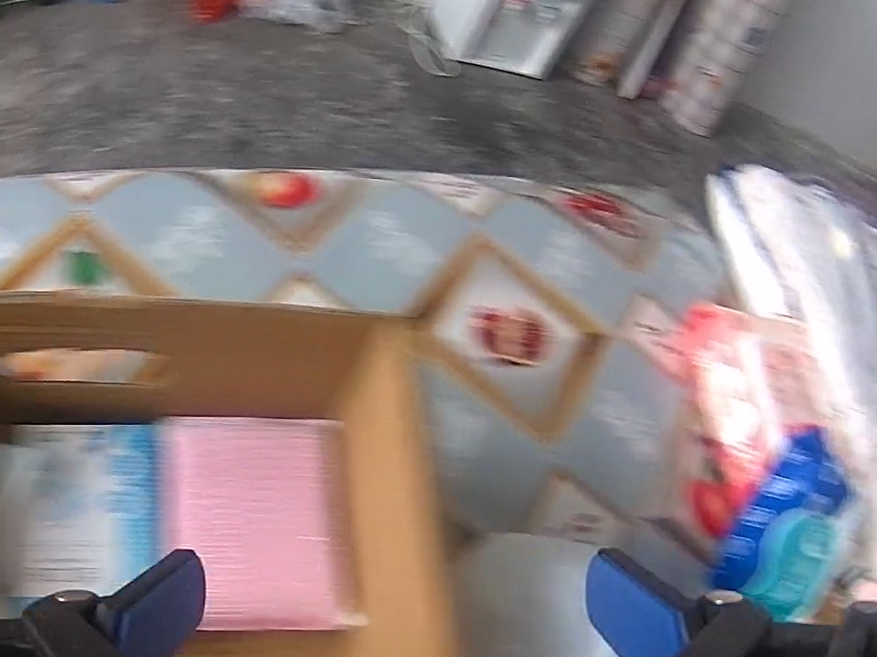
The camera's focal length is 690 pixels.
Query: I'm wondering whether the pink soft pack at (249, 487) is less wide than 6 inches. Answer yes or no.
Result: yes
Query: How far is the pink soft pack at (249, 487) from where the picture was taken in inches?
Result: around 12.5 inches
